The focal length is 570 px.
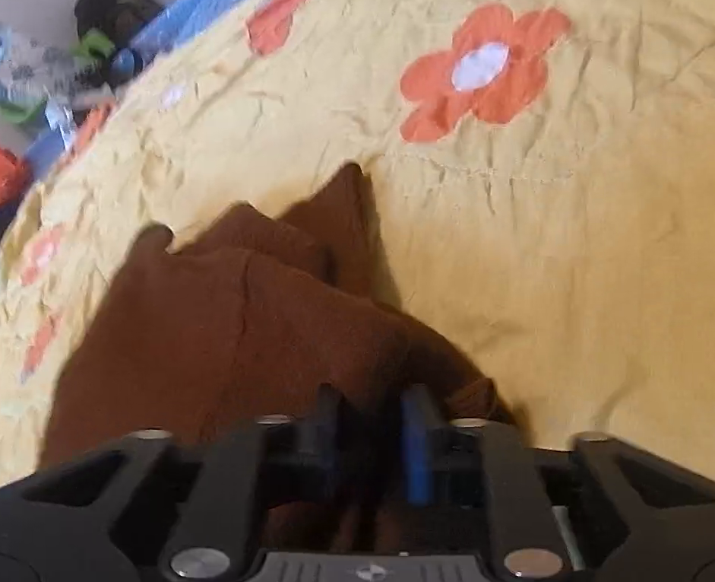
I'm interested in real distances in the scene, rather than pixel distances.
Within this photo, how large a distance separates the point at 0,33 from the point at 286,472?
293.0cm

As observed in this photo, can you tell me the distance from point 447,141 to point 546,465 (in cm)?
17.8

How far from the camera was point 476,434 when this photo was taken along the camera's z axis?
9.4 centimetres

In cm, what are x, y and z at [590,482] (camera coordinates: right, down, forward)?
(3.4, 2.8, 7.4)

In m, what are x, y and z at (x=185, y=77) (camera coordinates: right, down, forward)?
(-0.196, -0.238, 0.584)

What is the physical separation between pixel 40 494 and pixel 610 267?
15.3 cm

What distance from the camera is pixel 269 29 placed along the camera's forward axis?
486 millimetres

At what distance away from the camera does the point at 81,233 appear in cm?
53.4

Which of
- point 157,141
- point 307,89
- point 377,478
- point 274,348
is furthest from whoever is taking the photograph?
point 157,141

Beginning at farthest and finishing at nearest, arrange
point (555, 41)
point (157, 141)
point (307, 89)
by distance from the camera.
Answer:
point (157, 141) > point (307, 89) > point (555, 41)

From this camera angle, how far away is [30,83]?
6.823 ft

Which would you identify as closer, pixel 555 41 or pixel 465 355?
pixel 465 355

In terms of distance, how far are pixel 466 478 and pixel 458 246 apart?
0.409 feet

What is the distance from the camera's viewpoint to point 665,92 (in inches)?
6.71

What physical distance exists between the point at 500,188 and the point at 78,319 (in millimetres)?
353

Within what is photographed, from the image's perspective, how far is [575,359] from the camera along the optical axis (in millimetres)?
151

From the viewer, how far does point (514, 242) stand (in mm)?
186

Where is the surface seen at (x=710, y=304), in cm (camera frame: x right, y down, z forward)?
(9.3, 0.5, 12.9)

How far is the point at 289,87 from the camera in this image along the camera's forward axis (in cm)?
38.5

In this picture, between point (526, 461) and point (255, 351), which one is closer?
point (526, 461)

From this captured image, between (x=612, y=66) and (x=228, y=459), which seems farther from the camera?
(x=612, y=66)

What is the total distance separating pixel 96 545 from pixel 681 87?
8.19 inches

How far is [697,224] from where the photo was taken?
14.2 centimetres
